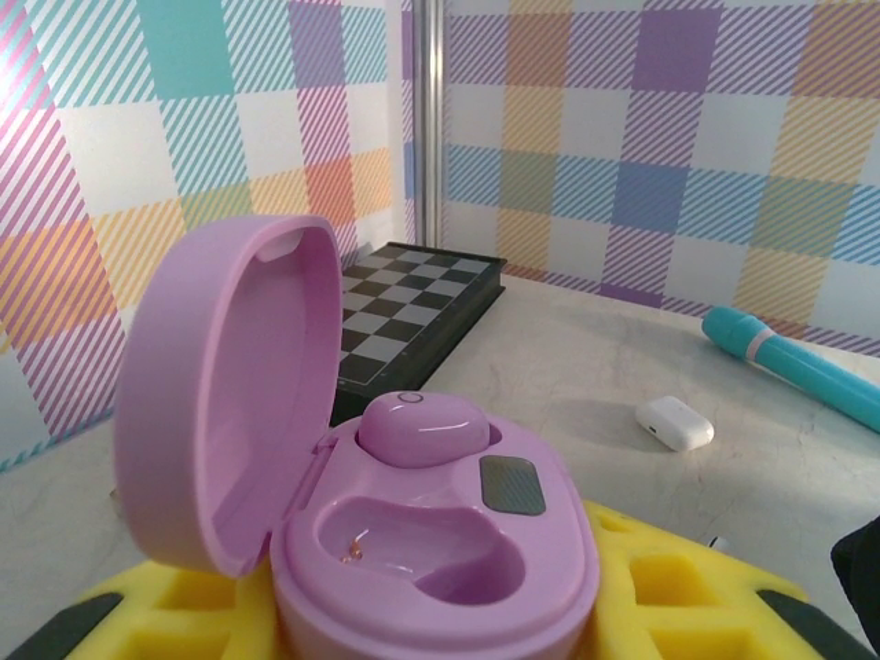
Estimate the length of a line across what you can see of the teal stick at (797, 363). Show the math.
Physical size ≈ 3.6 cm
Edge pixels: (788, 382), (805, 349)
Size in the image = √((805 − 788)² + (382 − 349)²) = 37 px
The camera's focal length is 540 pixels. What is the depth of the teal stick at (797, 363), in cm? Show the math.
Distance = focal length × physical size / size in the image = 540 × 3.6 / 37 = 52.5 cm
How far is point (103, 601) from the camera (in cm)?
6.1
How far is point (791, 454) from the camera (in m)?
0.437
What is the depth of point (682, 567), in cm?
6.8
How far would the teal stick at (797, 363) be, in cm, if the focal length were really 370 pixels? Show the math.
Distance = focal length × physical size / size in the image = 370 × 3.6 / 37 = 36.0 cm
